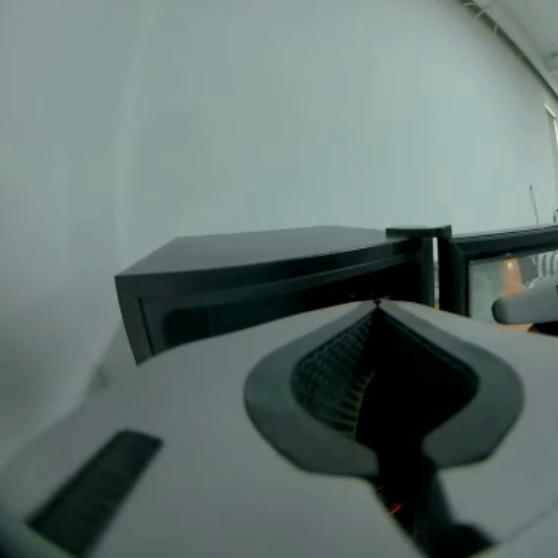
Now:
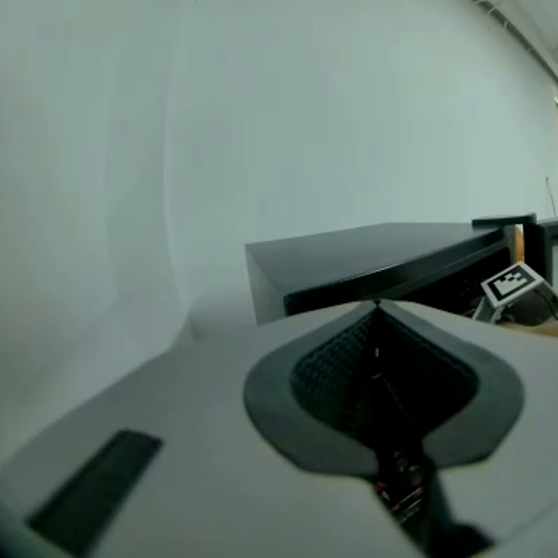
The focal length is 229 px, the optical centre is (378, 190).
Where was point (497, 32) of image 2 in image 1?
[486, 37]
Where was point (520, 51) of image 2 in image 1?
[510, 57]
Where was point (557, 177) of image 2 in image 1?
[544, 186]
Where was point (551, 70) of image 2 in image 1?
[543, 79]
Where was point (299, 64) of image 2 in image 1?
[258, 64]
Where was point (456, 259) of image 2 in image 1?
[325, 272]
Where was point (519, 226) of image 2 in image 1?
[434, 239]
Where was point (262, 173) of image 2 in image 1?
[211, 170]
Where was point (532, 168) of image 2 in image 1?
[516, 176]
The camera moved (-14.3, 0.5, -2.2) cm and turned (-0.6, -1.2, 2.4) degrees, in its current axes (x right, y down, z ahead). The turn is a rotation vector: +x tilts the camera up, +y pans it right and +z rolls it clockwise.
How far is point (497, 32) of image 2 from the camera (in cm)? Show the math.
Same point in image 1: (486, 37)
Lens distortion: too large to triangulate
Depth ≈ 175.0 cm
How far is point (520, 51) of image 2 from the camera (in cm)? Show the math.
Same point in image 1: (510, 57)
Lens distortion: too large to triangulate
Depth ≈ 204.7 cm
